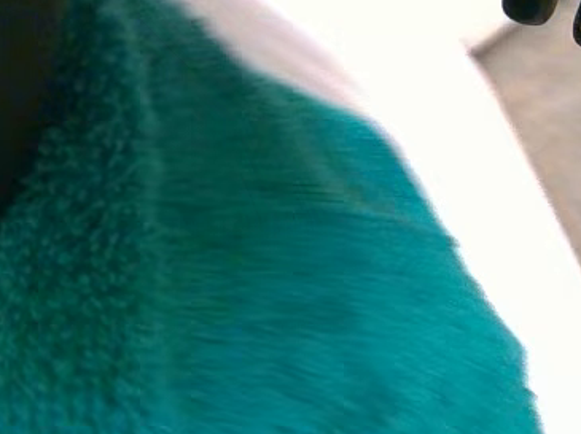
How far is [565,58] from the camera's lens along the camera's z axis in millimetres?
747

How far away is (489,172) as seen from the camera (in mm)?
620

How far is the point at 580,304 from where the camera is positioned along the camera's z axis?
23.18 inches

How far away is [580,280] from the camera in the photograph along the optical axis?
2.050 ft

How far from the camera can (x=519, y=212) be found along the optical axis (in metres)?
0.617

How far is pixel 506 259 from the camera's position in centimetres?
52.8
